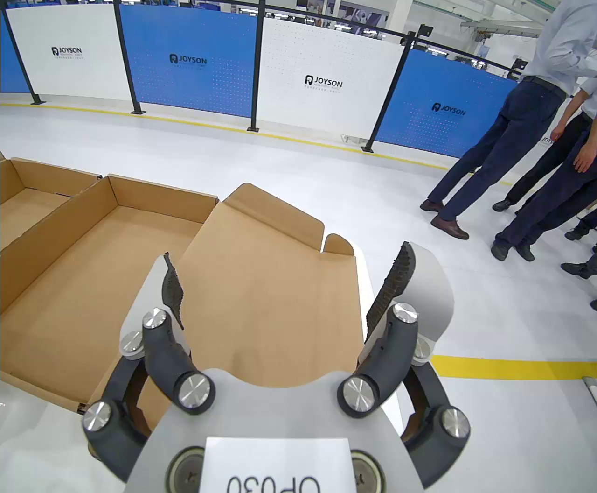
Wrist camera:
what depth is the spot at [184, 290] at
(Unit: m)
0.273
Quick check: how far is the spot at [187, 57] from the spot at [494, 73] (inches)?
123.6
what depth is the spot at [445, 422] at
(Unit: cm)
6.0
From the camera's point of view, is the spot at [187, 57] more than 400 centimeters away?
no
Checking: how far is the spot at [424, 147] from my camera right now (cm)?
278.4
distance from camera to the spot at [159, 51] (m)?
1.904
